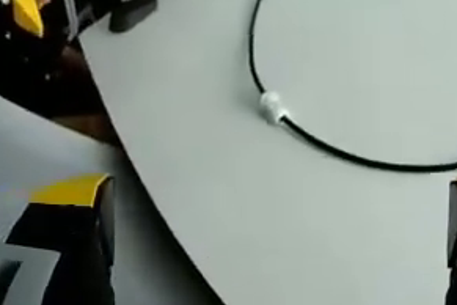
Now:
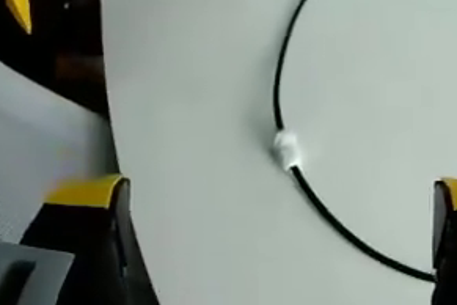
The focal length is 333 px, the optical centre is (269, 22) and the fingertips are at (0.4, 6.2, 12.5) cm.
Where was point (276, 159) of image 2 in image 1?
[267, 117]
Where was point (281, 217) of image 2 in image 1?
[281, 158]
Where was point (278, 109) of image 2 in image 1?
[257, 78]
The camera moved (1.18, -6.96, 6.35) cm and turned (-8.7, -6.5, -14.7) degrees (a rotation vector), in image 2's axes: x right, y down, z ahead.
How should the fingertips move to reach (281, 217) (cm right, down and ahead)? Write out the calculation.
Same point in image 1: (281, 158)
Lens distortion: too large to triangulate
Depth ≈ 22.6 cm
Right of the camera ≈ 0.9 cm
Down from the camera ≈ 15.0 cm
From the fingertips = (right, down, depth) − fingertips = (0.9, 15.0, 22.6) − (0.4, 6.2, 12.5) = (0.5, 8.8, 10.1) cm
Between the fingers? no
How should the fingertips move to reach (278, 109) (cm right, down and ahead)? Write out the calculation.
Same point in image 1: (257, 78)
Lens distortion: small
Corrected for the turn = (257, 78) rotated by (8.7, 6.5, 14.7) degrees = (287, 27)
Disparity in y = 27 − 109 = -82 px
Pixels from centre = 27 − 22 = 5 px
Depth = (focal length × move down − pixels from centre × move ahead) ÷ disparity = (333 × (-6.96) − 5 × 6.35) ÷ (-82) = (-2317.68 − 31.75) ÷ (-82) = -2349.43 ÷ (-82) = 28.7 cm
Right of the camera = (x − centre x) × depth ÷ focal length = (278 − 269) × 28.7 ÷ 333 = 0.8 cm
Down from the camera = (y − centre y) × depth ÷ focal length = (109 − 22) × 28.7 ÷ 333 = 7.5 cm
From the fingertips = (right, down, depth) − fingertips = (0.8, 7.5, 28.7) − (0.4, 6.2, 12.5) = (0.4, 1.3, 16.2) cm
Between the fingers? no
